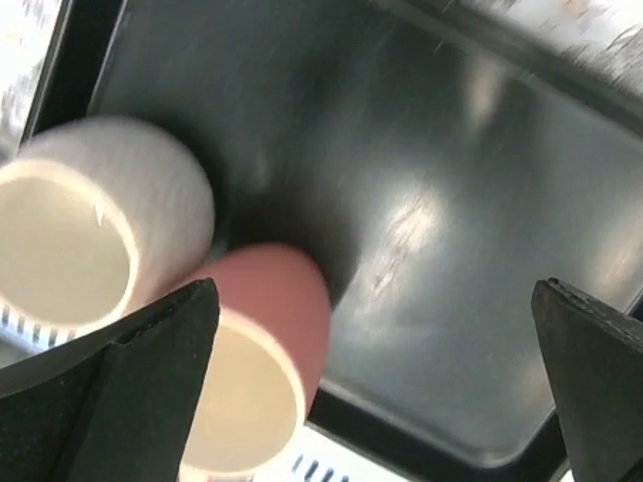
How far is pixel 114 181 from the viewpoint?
0.780 feet

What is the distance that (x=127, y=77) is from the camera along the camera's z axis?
304 mm

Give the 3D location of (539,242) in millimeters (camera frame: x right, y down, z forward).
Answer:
(115, 1, 284)

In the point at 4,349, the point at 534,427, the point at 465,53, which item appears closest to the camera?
the point at 465,53

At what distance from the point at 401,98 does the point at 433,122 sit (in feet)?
0.065

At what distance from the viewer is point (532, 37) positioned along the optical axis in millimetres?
253

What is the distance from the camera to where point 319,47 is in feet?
0.905

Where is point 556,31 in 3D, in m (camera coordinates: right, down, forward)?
(0.111, -0.099, 0.250)

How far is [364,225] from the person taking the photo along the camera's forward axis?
0.302m

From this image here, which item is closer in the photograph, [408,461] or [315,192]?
[315,192]

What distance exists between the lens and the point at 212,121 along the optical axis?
0.989 feet

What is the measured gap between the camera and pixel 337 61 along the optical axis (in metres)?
0.276

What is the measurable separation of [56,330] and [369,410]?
0.178 meters

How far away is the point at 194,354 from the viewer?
135 millimetres

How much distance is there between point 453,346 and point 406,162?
0.359 feet

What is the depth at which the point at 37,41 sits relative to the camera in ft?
1.015

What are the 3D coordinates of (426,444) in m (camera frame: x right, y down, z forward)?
(0.064, 0.124, 0.337)

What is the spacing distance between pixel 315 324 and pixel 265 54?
5.42 inches

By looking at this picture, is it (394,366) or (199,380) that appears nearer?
(199,380)

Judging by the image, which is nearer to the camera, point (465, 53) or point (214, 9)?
point (465, 53)

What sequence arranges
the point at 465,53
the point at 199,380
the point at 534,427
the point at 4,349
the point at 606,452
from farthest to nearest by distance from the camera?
the point at 4,349 → the point at 534,427 → the point at 465,53 → the point at 199,380 → the point at 606,452

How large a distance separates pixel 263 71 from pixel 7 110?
15.2 cm

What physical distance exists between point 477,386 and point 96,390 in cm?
26.8
